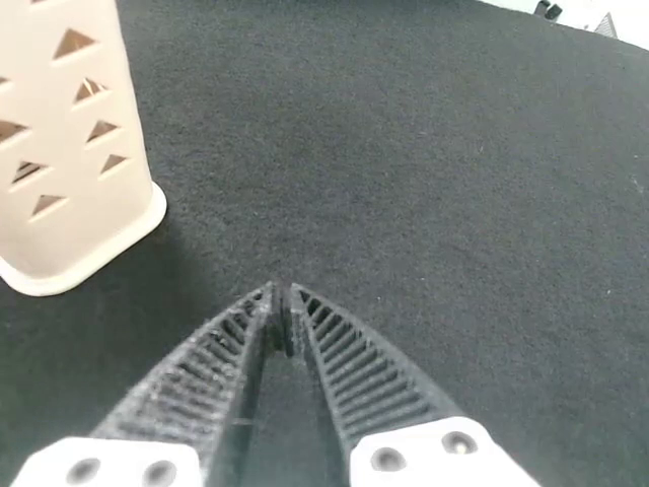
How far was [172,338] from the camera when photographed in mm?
184

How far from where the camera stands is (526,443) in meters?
0.179

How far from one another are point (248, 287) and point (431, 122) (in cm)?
15.9

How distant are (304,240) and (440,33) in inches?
8.60

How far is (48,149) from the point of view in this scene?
0.490ft

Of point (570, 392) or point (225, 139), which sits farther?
point (225, 139)

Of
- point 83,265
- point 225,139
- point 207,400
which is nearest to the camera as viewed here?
point 207,400

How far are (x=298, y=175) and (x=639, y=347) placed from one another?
0.181 metres

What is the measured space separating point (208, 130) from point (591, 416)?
0.743 ft

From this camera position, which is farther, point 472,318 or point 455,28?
point 455,28

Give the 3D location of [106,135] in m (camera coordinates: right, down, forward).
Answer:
(-0.076, -0.036, 0.165)

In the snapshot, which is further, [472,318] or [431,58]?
[431,58]

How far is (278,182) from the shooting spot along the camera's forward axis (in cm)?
23.9

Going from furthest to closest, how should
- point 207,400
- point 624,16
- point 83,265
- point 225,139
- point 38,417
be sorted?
point 624,16 → point 225,139 → point 83,265 → point 38,417 → point 207,400

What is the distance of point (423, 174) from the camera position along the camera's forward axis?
10.09 inches

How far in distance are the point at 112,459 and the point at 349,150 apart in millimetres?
209

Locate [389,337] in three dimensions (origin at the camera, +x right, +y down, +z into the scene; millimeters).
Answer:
(30, 43, 197)

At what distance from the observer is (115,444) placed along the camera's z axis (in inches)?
3.11

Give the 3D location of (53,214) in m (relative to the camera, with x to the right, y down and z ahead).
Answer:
(-0.095, -0.008, 0.166)

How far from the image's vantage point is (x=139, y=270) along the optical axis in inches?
7.85

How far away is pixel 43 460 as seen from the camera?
0.075 meters

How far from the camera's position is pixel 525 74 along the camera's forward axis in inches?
12.91

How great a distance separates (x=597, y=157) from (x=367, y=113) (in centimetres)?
14.5
